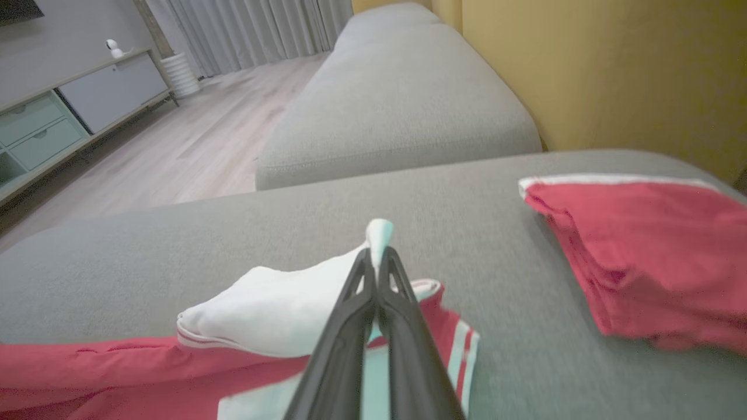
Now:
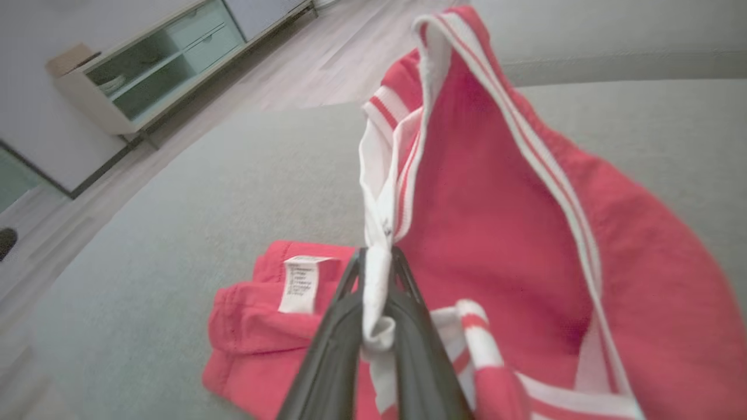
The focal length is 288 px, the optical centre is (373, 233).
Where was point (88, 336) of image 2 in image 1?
out of view
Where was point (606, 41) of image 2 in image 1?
[370, 142]
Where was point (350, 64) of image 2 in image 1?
[209, 152]
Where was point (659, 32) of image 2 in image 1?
[404, 134]
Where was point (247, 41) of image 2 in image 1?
[93, 133]
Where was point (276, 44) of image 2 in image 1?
[131, 133]
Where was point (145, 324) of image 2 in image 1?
out of view
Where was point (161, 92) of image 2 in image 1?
out of view
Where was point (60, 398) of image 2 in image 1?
out of view
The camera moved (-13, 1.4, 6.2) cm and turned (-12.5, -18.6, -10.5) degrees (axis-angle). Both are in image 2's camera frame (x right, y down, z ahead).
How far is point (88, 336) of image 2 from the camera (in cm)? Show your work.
In image 1: out of view, so can't triangulate
Depth: about 28.8 cm
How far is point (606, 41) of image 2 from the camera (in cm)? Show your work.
In image 1: (370, 142)
Lens distortion: too large to triangulate
Depth: about 37.9 cm
